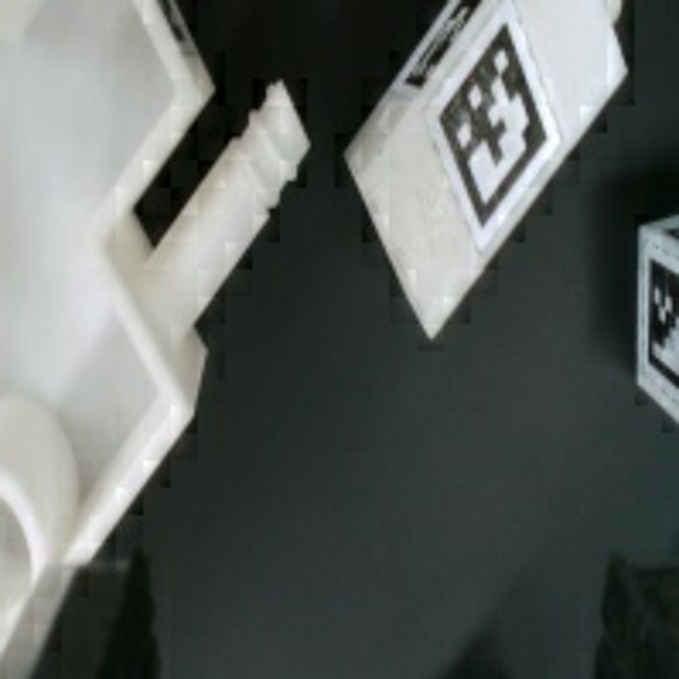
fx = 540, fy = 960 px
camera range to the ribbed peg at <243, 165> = 13.3 centimetres
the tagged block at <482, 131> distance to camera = 13.0 centimetres
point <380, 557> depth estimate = 18.0 centimetres
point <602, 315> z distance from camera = 17.6 centimetres
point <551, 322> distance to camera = 17.4 centimetres
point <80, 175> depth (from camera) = 14.6 centimetres
